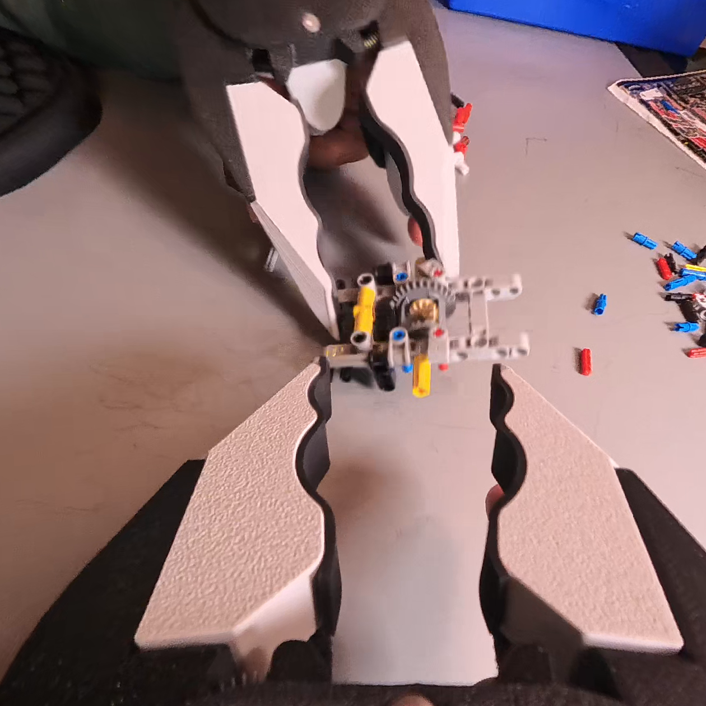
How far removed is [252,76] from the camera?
191 millimetres

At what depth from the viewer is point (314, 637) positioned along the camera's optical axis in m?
0.138

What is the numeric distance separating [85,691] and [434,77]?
218 millimetres

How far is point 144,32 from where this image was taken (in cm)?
28.0

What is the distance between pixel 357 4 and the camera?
0.188 meters

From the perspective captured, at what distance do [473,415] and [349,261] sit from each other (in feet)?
0.347

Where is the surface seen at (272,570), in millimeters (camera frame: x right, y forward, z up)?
(-12, 69, -34)

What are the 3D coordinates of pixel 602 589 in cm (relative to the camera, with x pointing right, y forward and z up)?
(3.7, 5.9, -3.6)

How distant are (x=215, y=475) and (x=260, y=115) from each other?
6.00 inches

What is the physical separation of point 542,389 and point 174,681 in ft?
0.637

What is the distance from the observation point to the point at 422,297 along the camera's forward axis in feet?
0.651

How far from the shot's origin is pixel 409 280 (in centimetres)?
19.7

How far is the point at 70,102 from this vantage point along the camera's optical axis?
0.277 metres

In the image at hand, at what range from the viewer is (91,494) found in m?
0.169

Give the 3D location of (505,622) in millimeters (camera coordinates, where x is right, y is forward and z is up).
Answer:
(25, 68, -45)

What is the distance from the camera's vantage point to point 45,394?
0.626ft

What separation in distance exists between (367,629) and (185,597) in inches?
4.06
